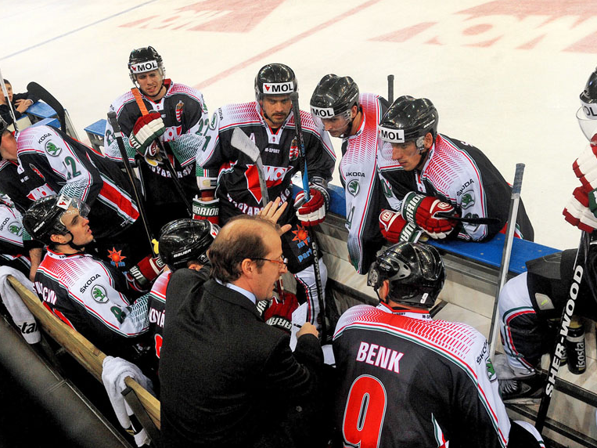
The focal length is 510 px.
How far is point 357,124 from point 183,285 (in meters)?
1.54

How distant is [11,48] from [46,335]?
33.5 feet

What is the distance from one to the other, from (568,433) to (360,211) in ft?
4.70

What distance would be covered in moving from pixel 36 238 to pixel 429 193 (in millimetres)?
1957

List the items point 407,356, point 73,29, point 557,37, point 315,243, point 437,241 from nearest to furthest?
point 407,356 < point 437,241 < point 315,243 < point 557,37 < point 73,29

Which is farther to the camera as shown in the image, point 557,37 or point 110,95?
point 110,95

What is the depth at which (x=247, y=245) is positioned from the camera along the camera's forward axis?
1848 mm

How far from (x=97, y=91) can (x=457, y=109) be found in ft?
18.9

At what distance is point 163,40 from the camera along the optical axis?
9.56m

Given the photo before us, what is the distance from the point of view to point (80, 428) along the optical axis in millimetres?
447

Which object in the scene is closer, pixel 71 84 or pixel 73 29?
pixel 71 84

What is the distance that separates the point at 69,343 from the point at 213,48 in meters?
6.78

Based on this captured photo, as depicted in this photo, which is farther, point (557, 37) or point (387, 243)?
point (557, 37)

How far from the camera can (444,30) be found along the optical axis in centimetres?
688

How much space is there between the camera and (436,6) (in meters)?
7.82

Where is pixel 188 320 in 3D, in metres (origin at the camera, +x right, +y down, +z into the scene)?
(-0.36, 0.32, 1.73)

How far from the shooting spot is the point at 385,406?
1.66m

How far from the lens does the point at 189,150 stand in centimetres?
399

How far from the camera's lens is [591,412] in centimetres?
228

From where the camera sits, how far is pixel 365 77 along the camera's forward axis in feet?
20.6

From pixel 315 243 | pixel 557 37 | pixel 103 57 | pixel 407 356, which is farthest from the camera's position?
pixel 103 57

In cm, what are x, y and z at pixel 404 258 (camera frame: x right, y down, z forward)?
(37, 12, 178)

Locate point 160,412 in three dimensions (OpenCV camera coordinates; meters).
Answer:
(-0.50, 0.68, 1.92)
